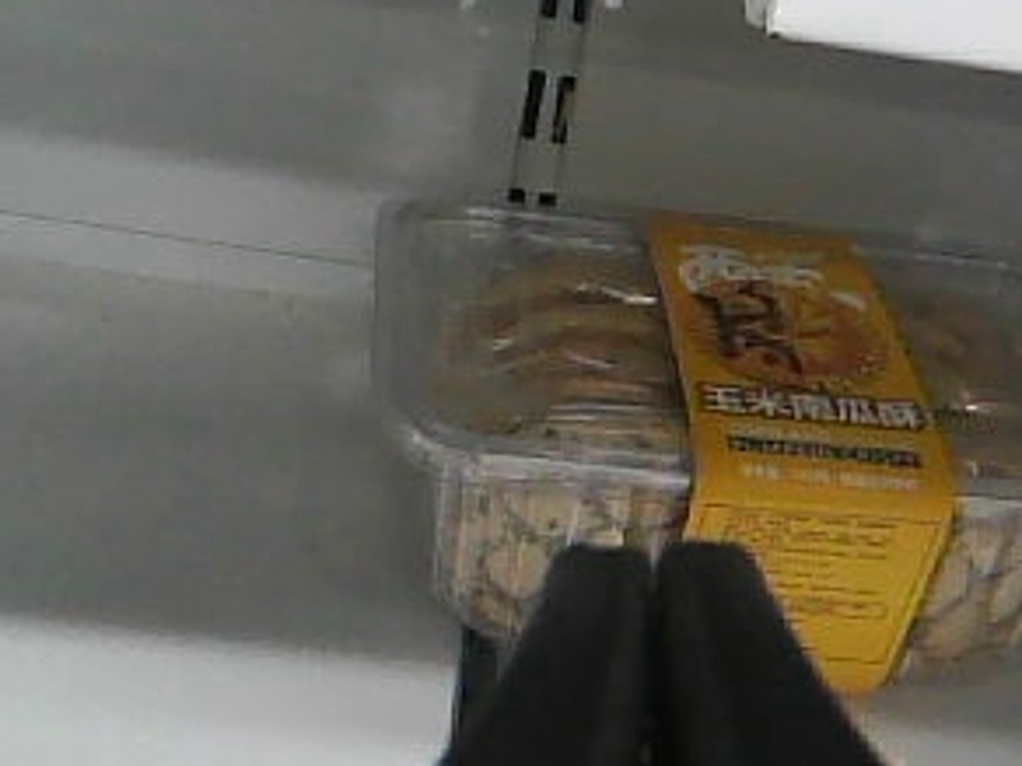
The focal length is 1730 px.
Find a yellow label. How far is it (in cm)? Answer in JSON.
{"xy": [820, 459], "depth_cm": 46.7}
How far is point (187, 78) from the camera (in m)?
0.63
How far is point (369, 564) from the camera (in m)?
0.54
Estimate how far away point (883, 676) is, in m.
0.51
